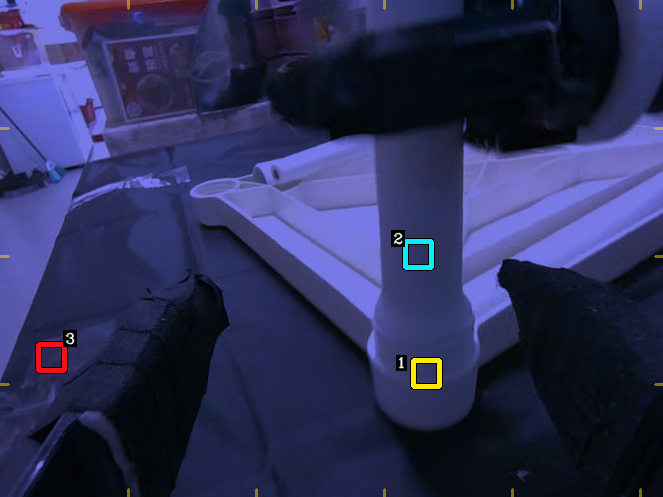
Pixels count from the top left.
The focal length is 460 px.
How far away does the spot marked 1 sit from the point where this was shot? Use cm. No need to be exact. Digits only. 18
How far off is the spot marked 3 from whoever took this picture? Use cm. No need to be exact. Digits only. 32
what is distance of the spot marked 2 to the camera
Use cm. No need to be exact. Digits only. 16
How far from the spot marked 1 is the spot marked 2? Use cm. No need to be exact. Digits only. 6
